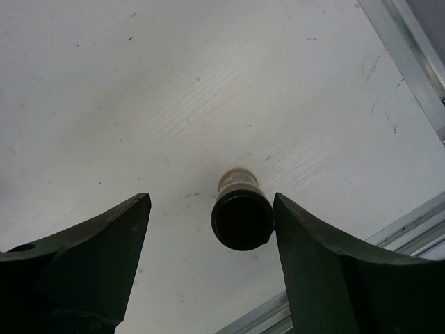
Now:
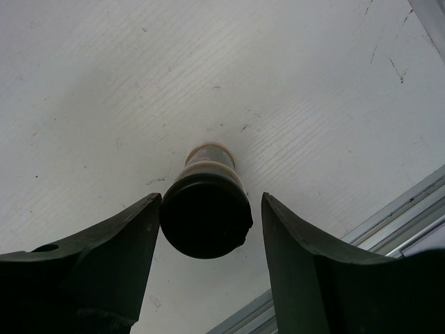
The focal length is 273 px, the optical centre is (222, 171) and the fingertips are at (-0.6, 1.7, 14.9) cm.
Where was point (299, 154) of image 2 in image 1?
[310, 182]
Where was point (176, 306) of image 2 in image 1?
[197, 302]
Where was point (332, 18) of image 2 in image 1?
[340, 80]
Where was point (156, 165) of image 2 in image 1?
[195, 182]
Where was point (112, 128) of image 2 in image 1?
[164, 150]
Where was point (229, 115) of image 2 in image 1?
[256, 147]
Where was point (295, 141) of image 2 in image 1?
[307, 171]
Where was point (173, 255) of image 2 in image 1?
[201, 256]
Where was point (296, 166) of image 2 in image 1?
[307, 192]
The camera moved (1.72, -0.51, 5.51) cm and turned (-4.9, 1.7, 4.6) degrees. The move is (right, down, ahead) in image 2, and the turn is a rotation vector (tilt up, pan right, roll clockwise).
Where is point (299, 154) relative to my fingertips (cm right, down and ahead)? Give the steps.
In image 1: (310, 182)
Lens distortion: small
Without the rotation = (310, 182) rotated by (4.9, -1.7, -4.6) degrees = (301, 152)
Parallax in x = 301 - 299 = 2 px, too small to triangulate
Depth ≈ 21.8 cm
Right of the camera = (x - centre x) * depth / focal length = (299 - 222) * 21.8 / 273 = 6.1 cm
Down from the camera = (y - centre y) * depth / focal length = (154 - 171) * 21.8 / 273 = -1.4 cm
Offset = (right, down, depth) - fingertips = (6.1, -1.4, 21.8) - (-0.6, 1.7, 14.9) = (6.7, -3.1, 6.9) cm
Between the fingers? no
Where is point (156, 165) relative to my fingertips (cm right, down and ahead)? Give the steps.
In image 1: (195, 182)
Lens distortion: small
Without the rotation = (195, 182) rotated by (4.9, -1.7, -4.6) degrees = (187, 161)
Parallax in x = 187 - 156 = 31 px
Pixels from centre = 187 - 222 = -35 px
Depth = (focal length * move right - pixels from centre * move ahead) / parallax = (273 * 1.72 - (-35) * 5.51) / 31 = (469.56 - (-192.85)) / 31 = 662.41 / 31 = 21.4 cm
Right of the camera = (x - centre x) * depth / focal length = (156 - 222) * 21.4 / 273 = -5.2 cm
Down from the camera = (y - centre y) * depth / focal length = (165 - 171) * 21.4 / 273 = -0.5 cm
Offset = (right, down, depth) - fingertips = (-5.2, -0.5, 21.4) - (-0.6, 1.7, 14.9) = (-4.6, -2.2, 6.5) cm
Between the fingers? no
